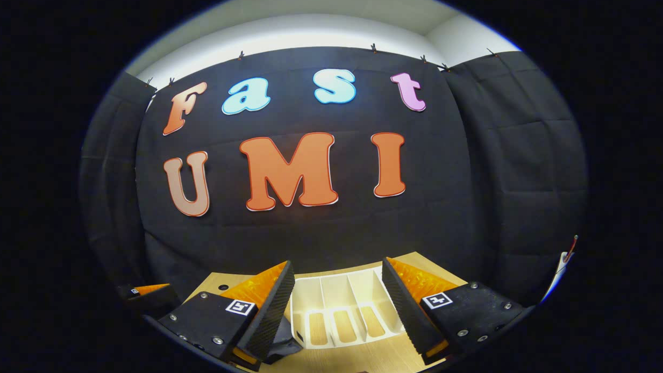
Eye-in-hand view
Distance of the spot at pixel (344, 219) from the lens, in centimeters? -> Maybe 69.5 cm.
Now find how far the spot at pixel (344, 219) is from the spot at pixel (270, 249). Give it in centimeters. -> Straight line: 35.1 cm.
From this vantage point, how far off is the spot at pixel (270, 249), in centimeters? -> About 65.3 cm.
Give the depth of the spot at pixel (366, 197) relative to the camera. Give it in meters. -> About 0.702 m from the camera.
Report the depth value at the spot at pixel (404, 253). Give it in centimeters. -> 78.9 cm from the camera.
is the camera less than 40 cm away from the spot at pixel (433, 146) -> no
